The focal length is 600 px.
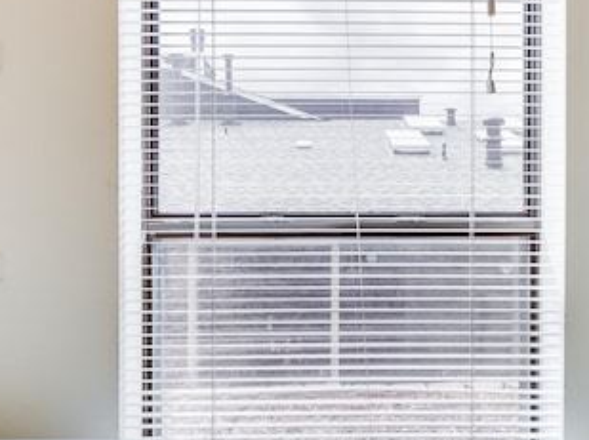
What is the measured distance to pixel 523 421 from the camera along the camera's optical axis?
1420 millimetres

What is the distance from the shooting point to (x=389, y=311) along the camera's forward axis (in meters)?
1.42

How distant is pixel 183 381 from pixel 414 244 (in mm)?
642

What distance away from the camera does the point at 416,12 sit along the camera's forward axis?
1.40m

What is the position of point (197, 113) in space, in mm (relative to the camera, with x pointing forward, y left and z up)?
(1415, 223, 250)

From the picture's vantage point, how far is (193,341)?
145cm

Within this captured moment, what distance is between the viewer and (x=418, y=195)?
55.1 inches

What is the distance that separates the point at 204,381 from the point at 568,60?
1.15 metres

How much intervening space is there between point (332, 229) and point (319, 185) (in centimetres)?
11

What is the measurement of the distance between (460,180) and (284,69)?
49cm

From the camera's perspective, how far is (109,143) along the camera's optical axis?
1.41 meters

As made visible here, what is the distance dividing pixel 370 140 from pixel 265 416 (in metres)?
0.71

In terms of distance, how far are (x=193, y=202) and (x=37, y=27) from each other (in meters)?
0.53

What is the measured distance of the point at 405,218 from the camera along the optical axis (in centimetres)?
143

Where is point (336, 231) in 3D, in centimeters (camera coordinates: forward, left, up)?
(144, -10, -3)

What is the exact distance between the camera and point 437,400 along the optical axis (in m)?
1.41

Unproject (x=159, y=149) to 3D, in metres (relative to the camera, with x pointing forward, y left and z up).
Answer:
(1.45, 0.32, 0.17)

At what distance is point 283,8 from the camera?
1.41 meters
